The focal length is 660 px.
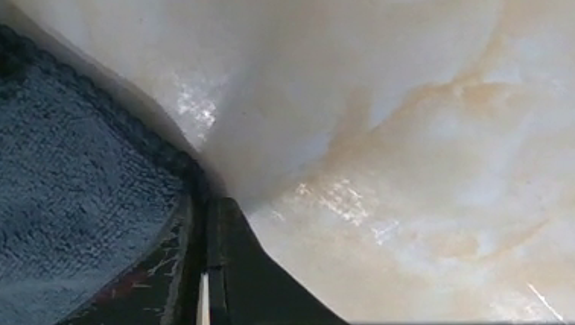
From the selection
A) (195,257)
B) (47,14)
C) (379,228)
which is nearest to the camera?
(195,257)

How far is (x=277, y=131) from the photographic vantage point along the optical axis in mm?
137

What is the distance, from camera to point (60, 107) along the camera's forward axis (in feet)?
0.444

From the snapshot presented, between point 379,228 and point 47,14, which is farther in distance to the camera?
point 379,228

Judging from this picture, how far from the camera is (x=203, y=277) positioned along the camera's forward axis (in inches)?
3.99

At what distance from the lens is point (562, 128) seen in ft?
0.416

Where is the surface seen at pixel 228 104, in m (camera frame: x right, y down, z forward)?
(-0.012, -0.012, 0.135)

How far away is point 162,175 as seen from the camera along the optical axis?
5.68 inches

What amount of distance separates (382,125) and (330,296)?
2.05 inches

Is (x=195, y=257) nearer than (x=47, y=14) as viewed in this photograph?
Yes

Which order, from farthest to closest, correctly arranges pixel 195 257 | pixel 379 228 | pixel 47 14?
pixel 379 228, pixel 47 14, pixel 195 257

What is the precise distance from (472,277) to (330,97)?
5.5 centimetres

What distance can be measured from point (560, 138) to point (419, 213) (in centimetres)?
3.2

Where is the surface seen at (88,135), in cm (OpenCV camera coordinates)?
(-4.3, -0.6, 13.9)

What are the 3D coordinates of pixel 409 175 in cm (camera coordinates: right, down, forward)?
(2.5, 0.2, 13.9)

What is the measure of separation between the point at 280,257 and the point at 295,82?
48 millimetres

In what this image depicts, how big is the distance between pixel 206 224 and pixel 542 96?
0.217 ft

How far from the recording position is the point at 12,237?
0.157m

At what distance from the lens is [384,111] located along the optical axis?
130 millimetres

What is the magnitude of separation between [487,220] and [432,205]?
0.012 m

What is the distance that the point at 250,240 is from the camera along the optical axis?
0.370ft

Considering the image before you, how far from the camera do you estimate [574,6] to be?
0.369 ft

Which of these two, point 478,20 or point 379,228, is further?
point 379,228
